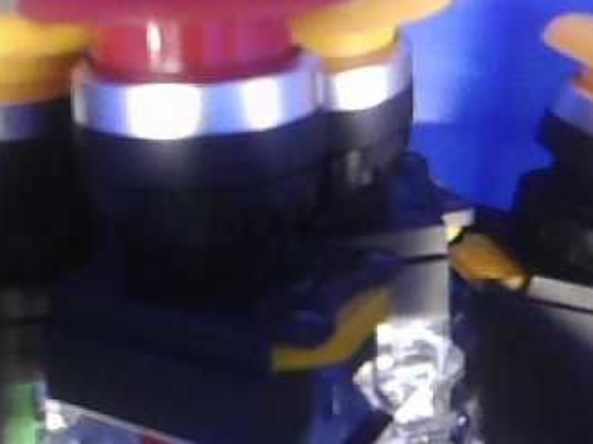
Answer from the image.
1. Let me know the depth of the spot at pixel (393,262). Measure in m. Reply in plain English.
The camera sees the spot at pixel (393,262) at a depth of 0.115 metres.
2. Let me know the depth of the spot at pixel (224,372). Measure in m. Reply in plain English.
The camera sees the spot at pixel (224,372) at a depth of 0.098 metres.
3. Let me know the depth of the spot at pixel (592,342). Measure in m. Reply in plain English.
The camera sees the spot at pixel (592,342) at a depth of 0.103 metres.
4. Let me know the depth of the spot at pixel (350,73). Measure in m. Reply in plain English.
The camera sees the spot at pixel (350,73) at a depth of 0.120 metres.
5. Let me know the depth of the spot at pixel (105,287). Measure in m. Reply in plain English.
The camera sees the spot at pixel (105,287) at a depth of 0.104 metres.
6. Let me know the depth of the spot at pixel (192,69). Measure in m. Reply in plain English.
The camera sees the spot at pixel (192,69) at a depth of 0.092 metres.
